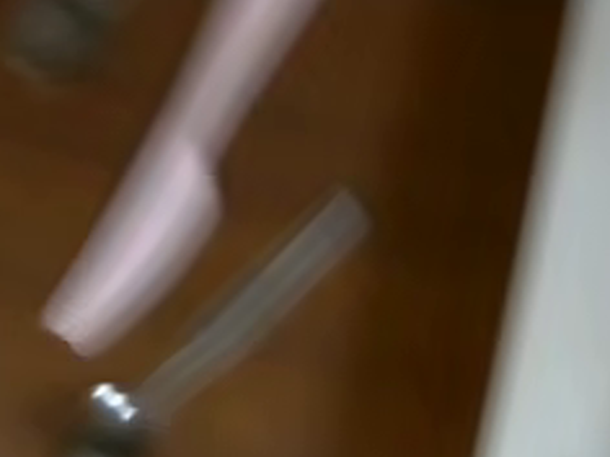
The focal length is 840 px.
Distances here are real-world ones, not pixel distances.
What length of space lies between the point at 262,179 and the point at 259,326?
0.169ft

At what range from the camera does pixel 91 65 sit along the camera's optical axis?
0.948ft

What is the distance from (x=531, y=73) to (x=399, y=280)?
88 mm

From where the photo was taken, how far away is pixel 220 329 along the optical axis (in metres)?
0.30

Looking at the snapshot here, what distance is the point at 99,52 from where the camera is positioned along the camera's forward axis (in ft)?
0.95

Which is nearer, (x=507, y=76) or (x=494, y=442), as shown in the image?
(x=494, y=442)

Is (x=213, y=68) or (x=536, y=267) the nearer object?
(x=536, y=267)

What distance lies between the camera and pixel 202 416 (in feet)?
0.97

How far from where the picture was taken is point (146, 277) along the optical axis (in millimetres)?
293

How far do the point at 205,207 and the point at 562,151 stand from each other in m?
0.12

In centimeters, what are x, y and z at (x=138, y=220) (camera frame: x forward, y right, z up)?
(29.1, -5.8, 0.3)

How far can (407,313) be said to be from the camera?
0.30 metres

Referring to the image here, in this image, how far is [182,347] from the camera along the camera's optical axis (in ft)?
0.97

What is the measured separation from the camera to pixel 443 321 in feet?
0.99

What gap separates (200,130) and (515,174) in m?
0.11

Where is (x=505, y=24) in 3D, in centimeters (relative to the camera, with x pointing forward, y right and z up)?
(30.0, 7.2, 7.4)

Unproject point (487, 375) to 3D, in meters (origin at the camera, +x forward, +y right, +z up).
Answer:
(0.305, 0.063, -0.051)

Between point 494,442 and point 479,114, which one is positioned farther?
point 479,114

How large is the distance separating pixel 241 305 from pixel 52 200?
7.6 cm

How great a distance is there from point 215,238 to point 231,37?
7.1 cm

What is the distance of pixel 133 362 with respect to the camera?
29.4 cm
